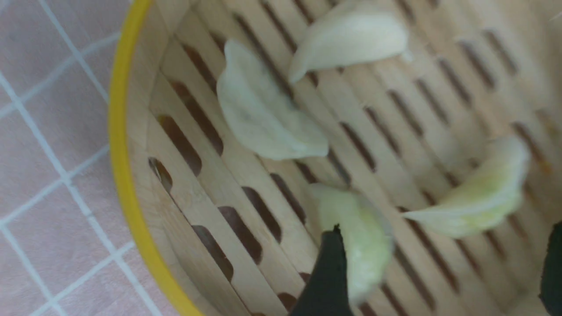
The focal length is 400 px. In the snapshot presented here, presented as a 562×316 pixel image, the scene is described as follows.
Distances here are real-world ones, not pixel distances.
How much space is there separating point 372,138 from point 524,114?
81 millimetres

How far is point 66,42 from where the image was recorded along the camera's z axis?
0.225m

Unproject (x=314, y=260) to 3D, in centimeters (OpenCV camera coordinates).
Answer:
(1.3, 4.8, 20.3)

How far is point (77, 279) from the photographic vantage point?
21.4 centimetres

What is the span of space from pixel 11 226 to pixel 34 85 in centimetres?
7.8

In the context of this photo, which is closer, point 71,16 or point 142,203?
point 142,203

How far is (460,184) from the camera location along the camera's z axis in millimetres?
208

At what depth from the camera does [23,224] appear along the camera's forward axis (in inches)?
8.44

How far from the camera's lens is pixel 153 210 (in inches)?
7.82

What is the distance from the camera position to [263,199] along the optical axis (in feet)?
0.668

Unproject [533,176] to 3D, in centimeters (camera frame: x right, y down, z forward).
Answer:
(12.8, 0.6, 21.0)

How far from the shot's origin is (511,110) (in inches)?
8.29

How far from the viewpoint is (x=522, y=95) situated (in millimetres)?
212

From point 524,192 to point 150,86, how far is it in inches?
7.99

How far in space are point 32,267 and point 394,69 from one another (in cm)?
21.9

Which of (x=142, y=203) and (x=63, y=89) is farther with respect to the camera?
(x=63, y=89)

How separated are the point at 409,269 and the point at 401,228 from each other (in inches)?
0.86

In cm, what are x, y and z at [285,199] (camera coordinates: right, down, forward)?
(-0.2, 1.7, 20.4)

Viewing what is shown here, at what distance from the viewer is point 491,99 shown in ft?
0.692

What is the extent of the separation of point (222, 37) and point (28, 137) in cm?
12.0
